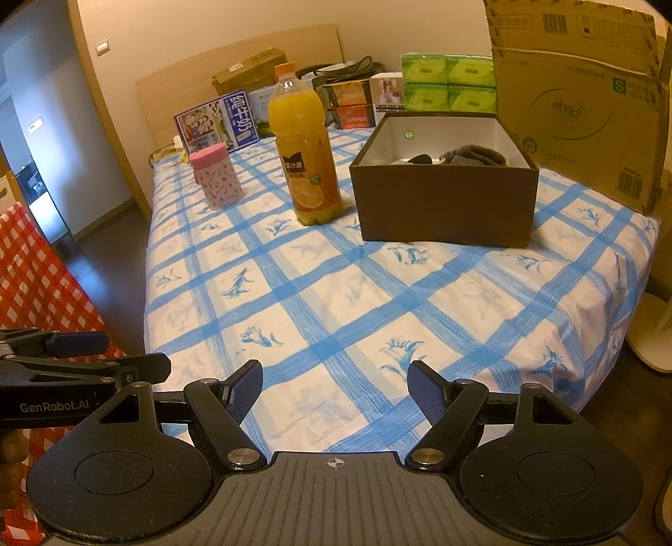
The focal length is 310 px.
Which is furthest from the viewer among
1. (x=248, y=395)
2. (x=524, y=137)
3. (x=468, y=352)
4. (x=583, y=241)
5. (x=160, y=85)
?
(x=160, y=85)

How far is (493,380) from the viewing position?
0.810 feet

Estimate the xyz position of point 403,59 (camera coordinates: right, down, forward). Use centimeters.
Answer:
(18.0, -61.4, 66.4)

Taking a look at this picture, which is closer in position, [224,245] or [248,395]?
[248,395]

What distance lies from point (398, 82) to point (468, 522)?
958 millimetres

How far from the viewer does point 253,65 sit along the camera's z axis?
1.364 m

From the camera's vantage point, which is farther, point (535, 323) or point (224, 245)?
point (224, 245)

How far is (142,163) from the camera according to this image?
153.1 cm

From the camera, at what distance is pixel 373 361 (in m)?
0.302

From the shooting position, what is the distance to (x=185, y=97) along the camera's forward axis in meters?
1.401

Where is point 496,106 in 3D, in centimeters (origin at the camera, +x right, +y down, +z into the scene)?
(38.2, -43.6, 58.5)

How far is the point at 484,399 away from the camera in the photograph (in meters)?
0.086

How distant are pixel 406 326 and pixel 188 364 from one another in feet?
0.842

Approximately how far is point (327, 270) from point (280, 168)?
1.562 ft

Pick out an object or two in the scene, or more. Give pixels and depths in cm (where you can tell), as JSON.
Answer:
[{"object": "pink lidded cup", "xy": [216, 181], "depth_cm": 61.9}, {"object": "orange juice bottle", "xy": [307, 147], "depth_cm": 44.0}, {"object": "dark brown open box", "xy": [445, 206], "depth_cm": 37.6}, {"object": "blue-checked tablecloth", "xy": [357, 303], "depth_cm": 36.7}, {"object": "large cardboard box", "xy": [588, 97]}]

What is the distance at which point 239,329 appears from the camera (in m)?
0.368

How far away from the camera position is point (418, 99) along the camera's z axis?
71.6 cm

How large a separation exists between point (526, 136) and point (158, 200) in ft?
3.396
